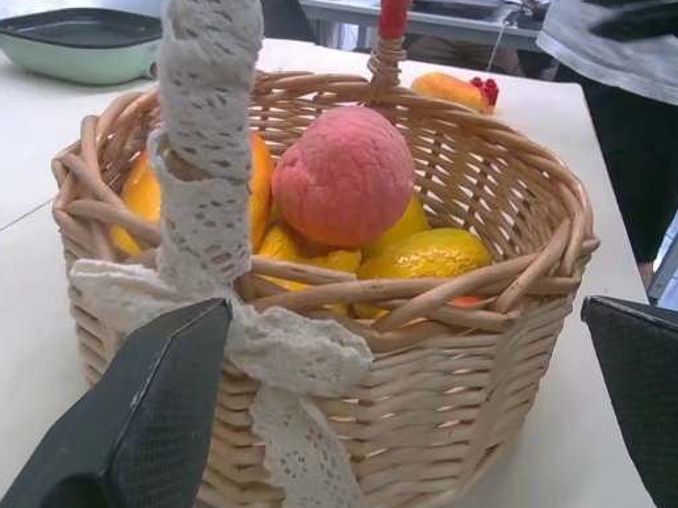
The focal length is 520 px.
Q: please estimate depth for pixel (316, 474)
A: It's roughly 0.137 metres from the lens.
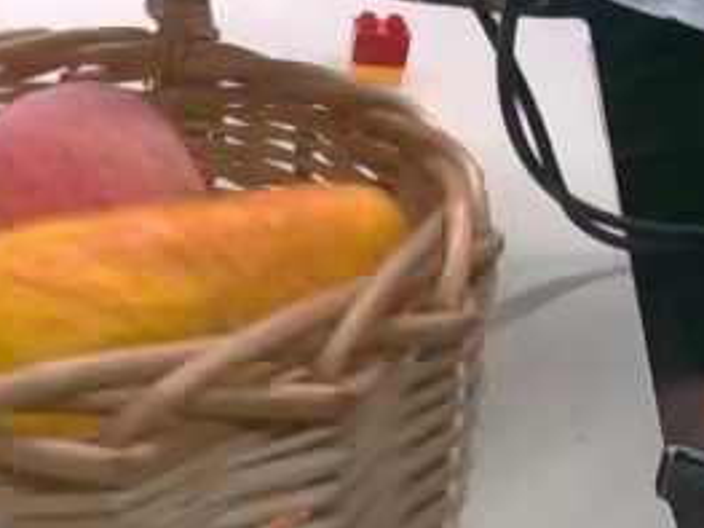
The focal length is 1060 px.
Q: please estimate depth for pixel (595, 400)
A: It's roughly 0.368 metres from the lens.
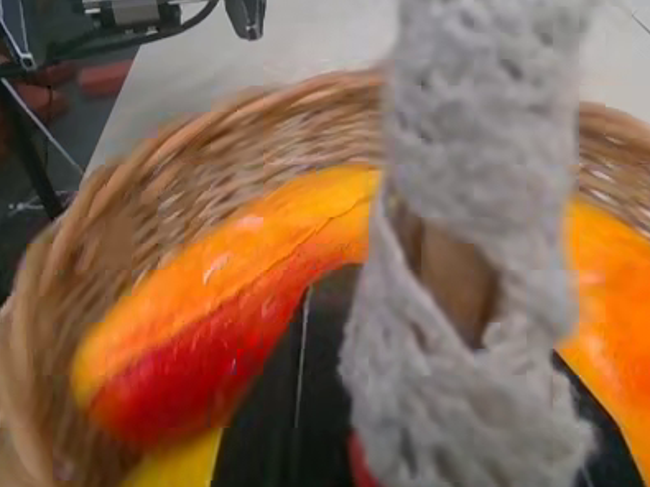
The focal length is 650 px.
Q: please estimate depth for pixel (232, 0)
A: It's roughly 0.275 metres from the lens.
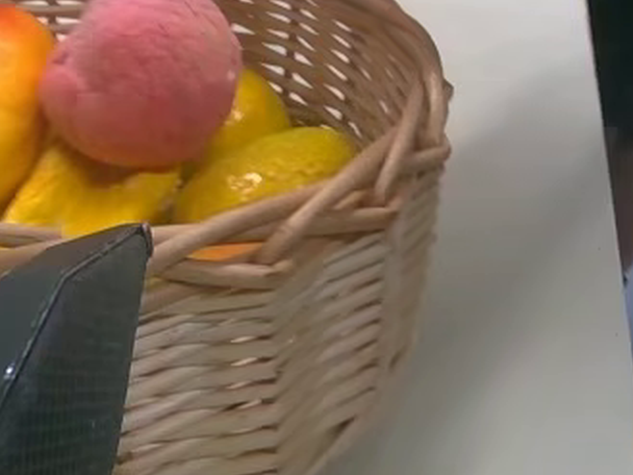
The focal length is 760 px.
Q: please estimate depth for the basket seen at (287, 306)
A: It's roughly 0.151 metres from the lens.
